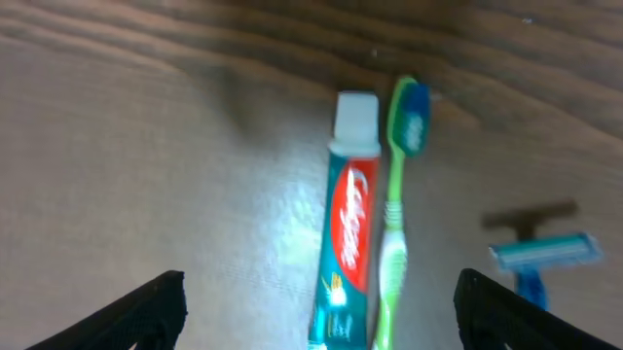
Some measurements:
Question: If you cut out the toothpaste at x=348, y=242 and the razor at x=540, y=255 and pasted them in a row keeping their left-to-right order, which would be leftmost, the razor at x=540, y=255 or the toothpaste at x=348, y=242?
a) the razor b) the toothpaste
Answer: b

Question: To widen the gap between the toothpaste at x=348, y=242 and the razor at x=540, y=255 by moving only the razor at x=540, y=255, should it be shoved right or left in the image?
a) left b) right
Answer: b

